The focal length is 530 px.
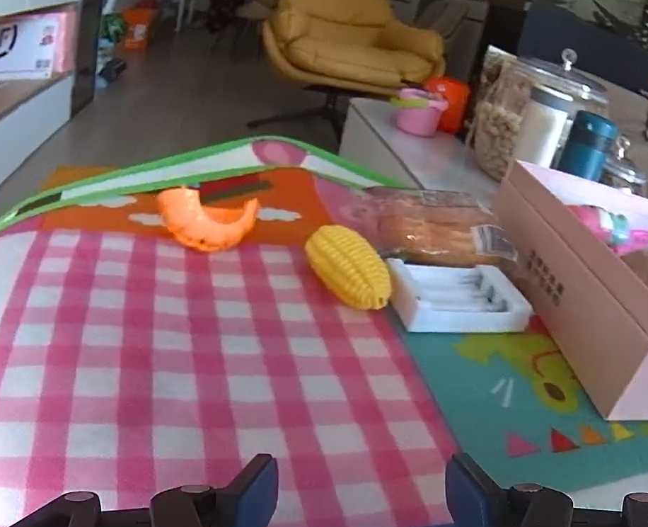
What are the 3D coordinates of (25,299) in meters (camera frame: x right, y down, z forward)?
(-0.140, 0.013, 0.219)

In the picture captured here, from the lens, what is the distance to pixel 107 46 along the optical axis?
248.9cm

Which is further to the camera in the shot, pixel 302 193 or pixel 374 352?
pixel 302 193

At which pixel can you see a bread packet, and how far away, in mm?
(434,227), 314 mm

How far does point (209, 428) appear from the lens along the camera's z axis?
184 millimetres

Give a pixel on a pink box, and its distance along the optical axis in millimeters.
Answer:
[579, 308], 265 millimeters

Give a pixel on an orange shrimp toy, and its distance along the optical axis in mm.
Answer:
(207,216), 282 mm

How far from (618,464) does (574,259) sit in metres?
0.118

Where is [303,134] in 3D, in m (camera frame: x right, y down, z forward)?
(-0.095, -0.585, 2.364)

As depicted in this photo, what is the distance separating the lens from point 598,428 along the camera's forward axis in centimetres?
22.5

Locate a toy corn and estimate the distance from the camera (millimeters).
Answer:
[349, 265], 267 millimeters

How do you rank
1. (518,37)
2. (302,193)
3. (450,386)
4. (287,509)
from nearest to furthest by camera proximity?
(287,509)
(450,386)
(302,193)
(518,37)

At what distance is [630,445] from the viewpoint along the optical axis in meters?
0.219

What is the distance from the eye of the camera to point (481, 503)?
0.097 meters

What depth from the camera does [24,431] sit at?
15.9 cm

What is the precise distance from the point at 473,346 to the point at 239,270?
132 millimetres

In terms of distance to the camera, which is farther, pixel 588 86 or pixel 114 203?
pixel 588 86

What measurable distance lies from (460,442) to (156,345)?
0.439ft

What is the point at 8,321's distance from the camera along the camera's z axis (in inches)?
8.04

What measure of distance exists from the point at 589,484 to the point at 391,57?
205.1 centimetres

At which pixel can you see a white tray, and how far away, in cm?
(458,304), 28.6 cm

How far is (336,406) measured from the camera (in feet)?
0.687
